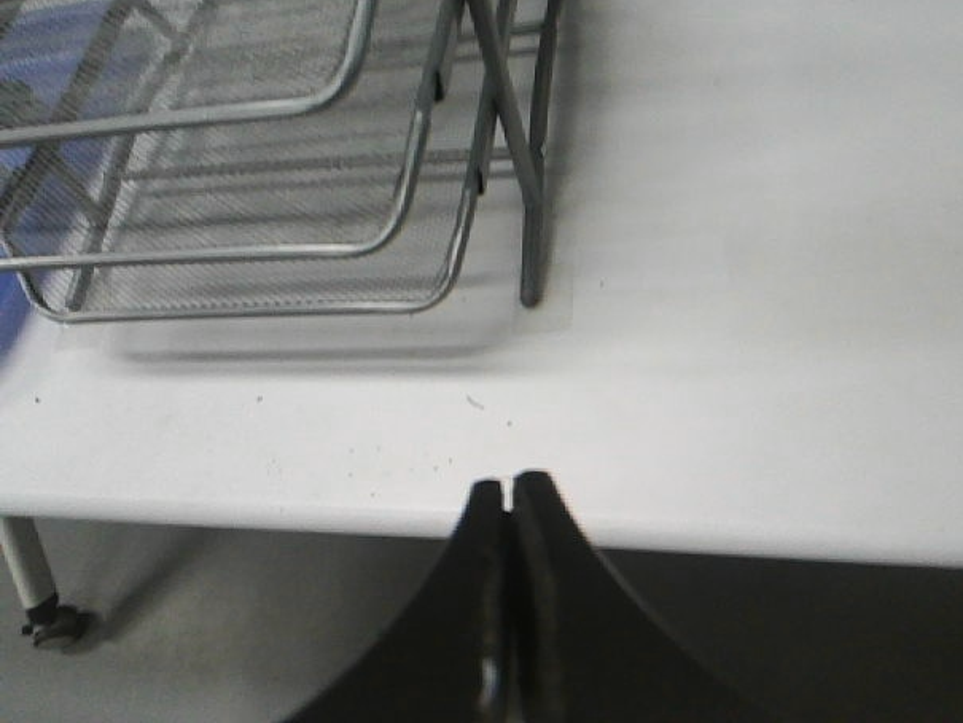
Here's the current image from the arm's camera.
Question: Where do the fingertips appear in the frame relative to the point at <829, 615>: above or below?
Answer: above

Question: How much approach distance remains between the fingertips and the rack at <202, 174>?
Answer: 15.6 inches

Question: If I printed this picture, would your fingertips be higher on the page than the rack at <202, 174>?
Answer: no

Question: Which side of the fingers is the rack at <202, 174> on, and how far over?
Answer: 7.7 inches to the left

